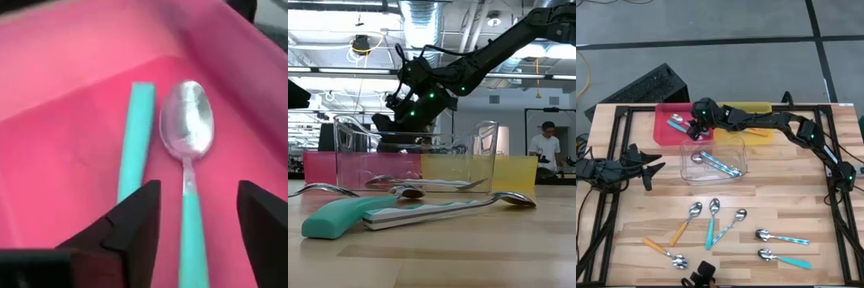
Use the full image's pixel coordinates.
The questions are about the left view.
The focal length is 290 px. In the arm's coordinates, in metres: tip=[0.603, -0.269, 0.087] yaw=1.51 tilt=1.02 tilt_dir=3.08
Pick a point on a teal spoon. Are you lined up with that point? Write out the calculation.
Teal spoon: at (189, 169)
Where the gripper would land if lowered vertically: (192, 247)
Gap right in the picture: about 0.001 m
Gap up in the picture: about 0.052 m
Picture right, in the arm's axes = (cos(yaw), sin(yaw)) = (cos(1.51), sin(1.51)) = (0.061, 0.998)
Picture up, in the arm's axes = (-sin(yaw), cos(yaw)) = (-0.998, 0.061)
Move = gap right * picture right + gap up * picture up = 0.001 * (0.061, 0.998) + 0.052 * (-0.998, 0.061) = (-0.052, 0.004) m
Goal = tip + move = (0.603, -0.269) + (-0.052, 0.004) = (0.551, -0.265) m
Length of the move = sqrt((-0.052)^2 + 0.004^2) = 0.052 m
Lined up (within 0.02 m)? 0.052 >= 0.02, so no
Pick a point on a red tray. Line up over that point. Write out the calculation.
Red tray: at (17, 107)
Where the gripper would land if lowered vertically: (192, 247)
Gap right in the picture: about -0.126 m
Gap up in the picture: about 0.102 m
Picture right, in the arm's axes = (cos(yaw), sin(yaw)) = (cos(1.51), sin(1.51)) = (0.061, 0.998)
Picture up, in the arm's axes = (-sin(yaw), cos(yaw)) = (-0.998, 0.061)
Move = gap right * picture right + gap up * picture up = -0.126 * (0.061, 0.998) + 0.102 * (-0.998, 0.061) = (-0.109, -0.120) m
Goal = tip + move = (0.603, -0.269) + (-0.109, -0.120) = (0.494, -0.389) m
Length of the move = sqrt((-0.109)^2 + (-0.120)^2) = 0.162 m
Already lined up (within 0.02 m)? 0.162 >= 0.02, so no
